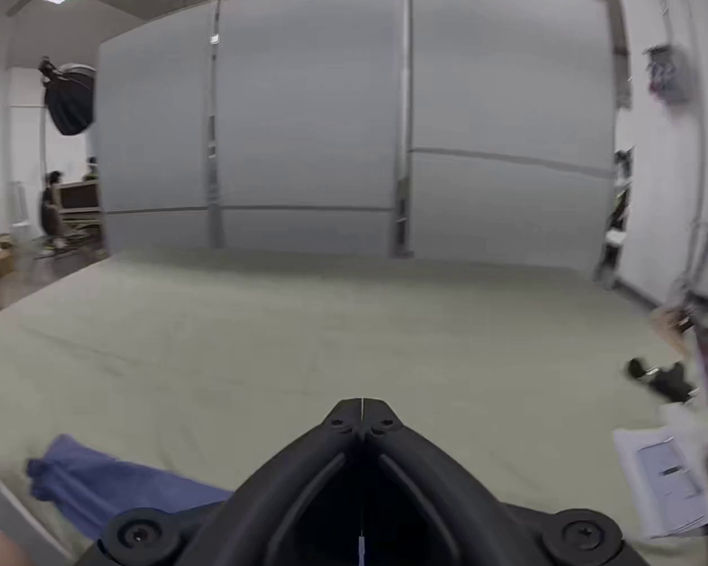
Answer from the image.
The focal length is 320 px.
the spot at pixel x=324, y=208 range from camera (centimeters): 158.8
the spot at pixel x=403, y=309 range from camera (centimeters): 79.3
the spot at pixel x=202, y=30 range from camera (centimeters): 127.5
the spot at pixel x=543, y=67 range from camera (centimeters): 119.3
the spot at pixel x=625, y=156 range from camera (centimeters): 235.7
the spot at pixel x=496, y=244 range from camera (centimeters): 154.3
